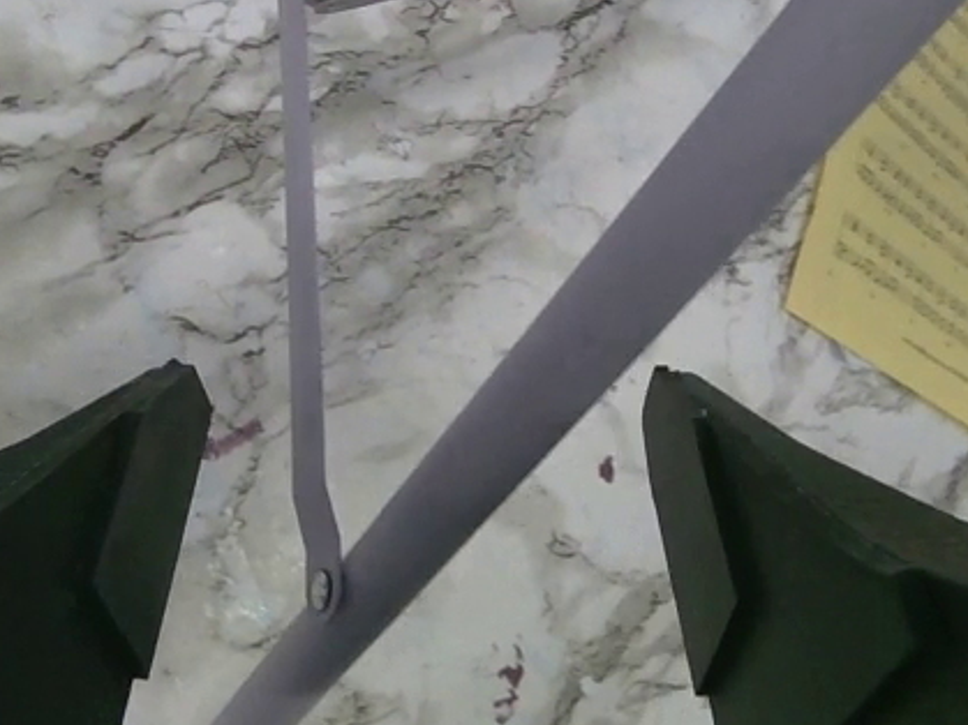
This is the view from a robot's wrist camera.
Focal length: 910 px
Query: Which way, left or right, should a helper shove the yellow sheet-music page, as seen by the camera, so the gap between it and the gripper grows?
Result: right
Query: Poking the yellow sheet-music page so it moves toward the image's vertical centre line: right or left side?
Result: right
